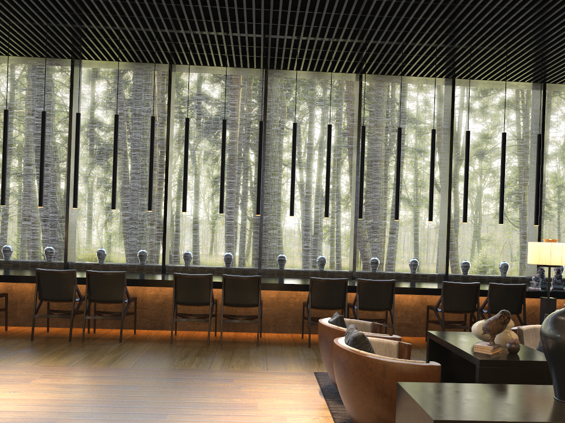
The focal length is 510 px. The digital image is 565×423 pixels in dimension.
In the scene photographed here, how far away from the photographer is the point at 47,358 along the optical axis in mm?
5017

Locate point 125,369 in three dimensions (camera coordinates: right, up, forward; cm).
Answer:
(-146, -147, 468)

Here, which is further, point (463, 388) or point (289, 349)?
point (289, 349)

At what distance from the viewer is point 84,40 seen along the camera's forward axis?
7.25 metres

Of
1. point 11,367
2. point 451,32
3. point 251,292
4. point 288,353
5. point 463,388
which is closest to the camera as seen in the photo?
point 463,388

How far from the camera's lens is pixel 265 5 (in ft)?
20.5

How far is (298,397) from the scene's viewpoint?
13.2 feet

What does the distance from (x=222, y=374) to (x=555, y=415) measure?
3.05 metres

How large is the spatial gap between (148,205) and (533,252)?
182 inches

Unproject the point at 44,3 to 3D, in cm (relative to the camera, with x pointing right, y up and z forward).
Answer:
(-280, 244, 618)

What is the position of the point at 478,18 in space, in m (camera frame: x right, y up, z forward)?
(2.33, 2.29, 6.21)

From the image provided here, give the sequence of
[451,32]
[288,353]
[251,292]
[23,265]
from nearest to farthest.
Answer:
[288,353] → [251,292] → [451,32] → [23,265]

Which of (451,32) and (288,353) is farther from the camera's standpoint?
(451,32)

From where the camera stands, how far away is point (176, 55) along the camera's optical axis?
810cm

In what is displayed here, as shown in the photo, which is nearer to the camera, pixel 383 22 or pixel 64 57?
pixel 383 22

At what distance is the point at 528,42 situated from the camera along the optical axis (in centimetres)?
685

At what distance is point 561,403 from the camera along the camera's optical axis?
2.39 m

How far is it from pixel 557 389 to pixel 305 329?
4532mm

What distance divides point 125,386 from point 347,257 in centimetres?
1745

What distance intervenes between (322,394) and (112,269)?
4.90 metres

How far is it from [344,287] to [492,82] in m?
4.62

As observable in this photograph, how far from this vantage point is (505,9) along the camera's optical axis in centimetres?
597

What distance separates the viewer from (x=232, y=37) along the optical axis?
7024 mm
